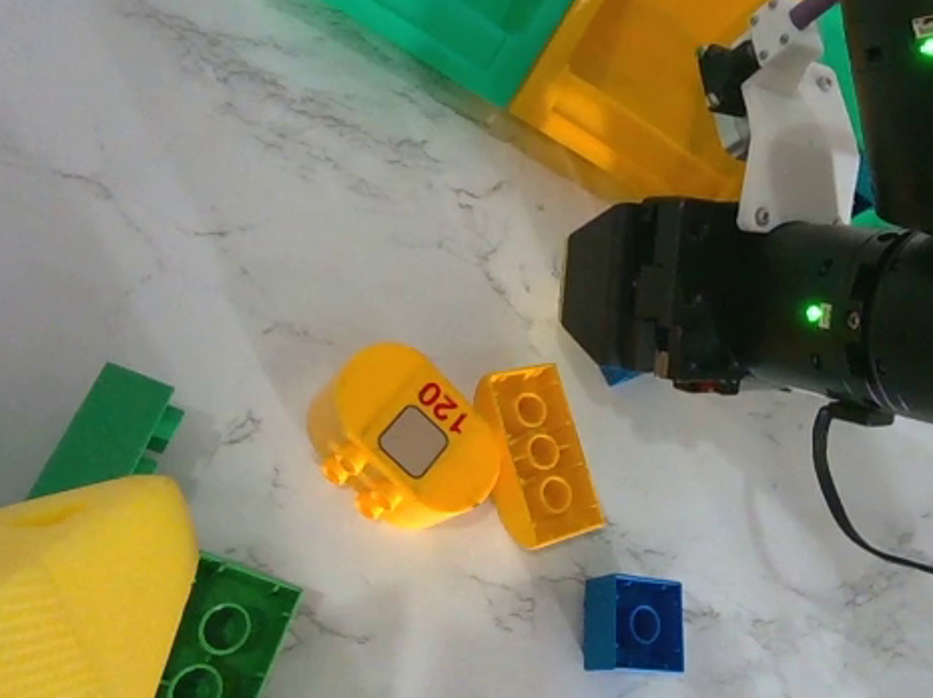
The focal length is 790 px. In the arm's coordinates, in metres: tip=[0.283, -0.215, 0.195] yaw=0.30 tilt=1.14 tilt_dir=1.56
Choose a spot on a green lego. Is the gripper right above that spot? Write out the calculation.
Green lego: pixel (209, 666)
Spot straight below the gripper: (250, 634)
Gap right in the picture ≈ -0.009 m
Gap up in the picture ≈ -0.009 m
Picture right, in the arm's axes = (cos(yaw), sin(yaw)) = (cos(0.30), sin(0.30)) = (0.955, 0.296)
Picture up, in the arm's axes = (-sin(yaw), cos(yaw)) = (-0.296, 0.955)
Move = gap right * picture right + gap up * picture up = -0.009 * (0.955, 0.296) + (-0.009) * (-0.296, 0.955) = (-0.006, -0.011) m
Target = tip + move = (0.283, -0.215) + (-0.006, -0.011) = (0.277, -0.226) m
Length of the move = sqrt((-0.006)^2 + (-0.011)^2) = 0.013 m
Lined up (within 0.02 m)? 0.013 < 0.02, so yes
